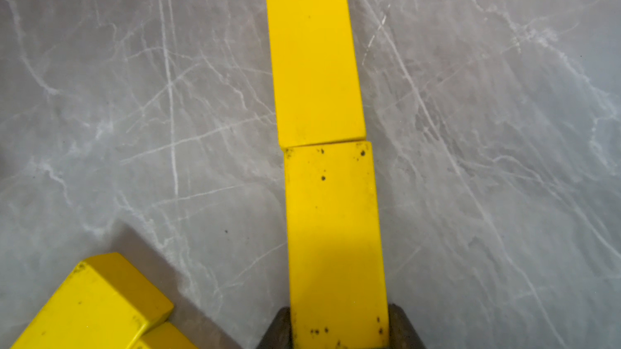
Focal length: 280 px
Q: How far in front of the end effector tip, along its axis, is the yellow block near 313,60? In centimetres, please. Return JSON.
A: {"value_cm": 4.5}
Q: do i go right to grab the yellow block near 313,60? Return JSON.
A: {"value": false}
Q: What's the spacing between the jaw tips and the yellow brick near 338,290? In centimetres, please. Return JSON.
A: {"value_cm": 1.5}
